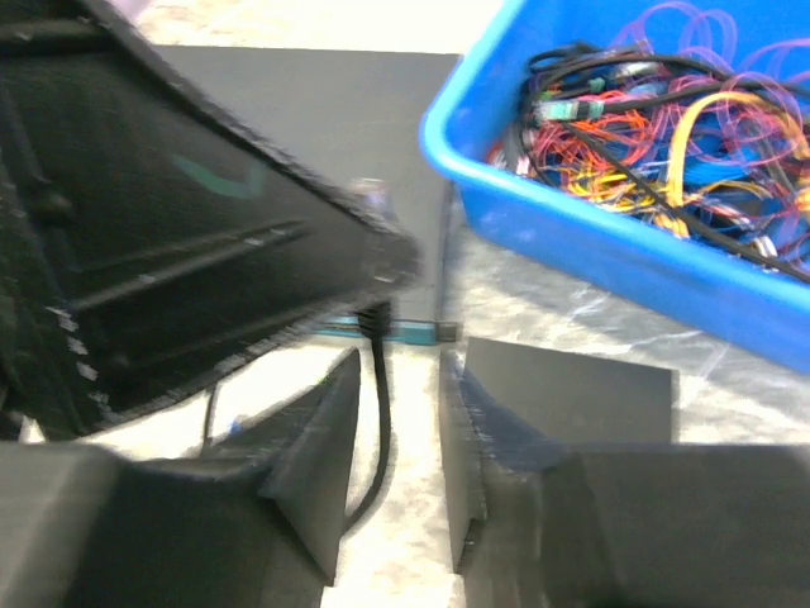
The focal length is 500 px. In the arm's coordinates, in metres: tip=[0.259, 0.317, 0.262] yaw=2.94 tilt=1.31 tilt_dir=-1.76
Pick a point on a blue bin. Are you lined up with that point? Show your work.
Blue bin: pixel (701, 294)
Going straight down, the gripper lands at: (396, 363)
Error right in the image ≈ 0.192 m
Error up in the image ≈ 0.107 m
Image right, in the arm's axes = (cos(yaw), sin(yaw)) = (cos(2.94), sin(2.94)) = (-0.980, 0.200)
Image up, in the arm's axes = (-sin(yaw), cos(yaw)) = (-0.200, -0.980)
Move = error right × image right + error up × image up = 0.192 × (-0.980, 0.200) + 0.107 × (-0.200, -0.980) = (-0.210, -0.066) m
Target = tip + move = (0.259, 0.317) + (-0.210, -0.066) = (0.049, 0.251) m
Length of the move = √((-0.210)² + (-0.066)²) = 0.220 m
Lined up (within 0.02 m)? 0.220 ≥ 0.02, so no
